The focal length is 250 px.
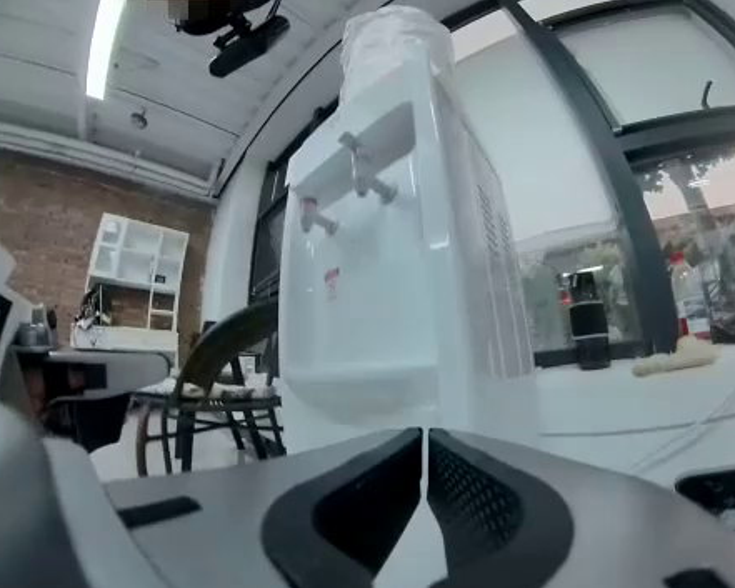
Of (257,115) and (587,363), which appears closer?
(587,363)

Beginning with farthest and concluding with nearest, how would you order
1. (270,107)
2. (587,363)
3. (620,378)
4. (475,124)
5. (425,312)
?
(270,107) → (475,124) → (587,363) → (620,378) → (425,312)

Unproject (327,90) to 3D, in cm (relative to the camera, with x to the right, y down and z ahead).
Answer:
(-41.7, -170.1, 186.3)

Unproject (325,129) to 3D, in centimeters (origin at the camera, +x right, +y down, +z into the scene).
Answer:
(-7.7, -26.6, 38.1)

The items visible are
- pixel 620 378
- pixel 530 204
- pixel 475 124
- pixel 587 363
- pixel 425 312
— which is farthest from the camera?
pixel 475 124

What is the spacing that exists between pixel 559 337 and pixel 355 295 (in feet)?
2.14

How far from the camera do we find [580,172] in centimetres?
59.7

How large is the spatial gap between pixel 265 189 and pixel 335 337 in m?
2.78

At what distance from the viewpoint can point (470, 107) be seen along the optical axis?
3.133 ft

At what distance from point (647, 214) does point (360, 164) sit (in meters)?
0.75

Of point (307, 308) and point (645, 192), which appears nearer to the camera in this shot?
point (307, 308)

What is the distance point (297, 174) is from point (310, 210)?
12.9cm

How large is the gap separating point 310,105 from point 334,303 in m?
2.43

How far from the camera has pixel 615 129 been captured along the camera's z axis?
1.527 feet

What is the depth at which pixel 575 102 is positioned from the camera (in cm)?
55.9

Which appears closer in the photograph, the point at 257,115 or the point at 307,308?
the point at 307,308

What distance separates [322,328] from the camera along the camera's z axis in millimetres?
344

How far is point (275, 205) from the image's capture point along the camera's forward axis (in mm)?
2284

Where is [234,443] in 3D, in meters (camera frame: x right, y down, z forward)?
(-0.793, 0.820, 1.275)

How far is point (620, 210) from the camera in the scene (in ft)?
1.49

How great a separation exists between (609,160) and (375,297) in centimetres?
82.5

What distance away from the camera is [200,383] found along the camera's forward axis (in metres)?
0.47

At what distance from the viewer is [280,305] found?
0.38 meters
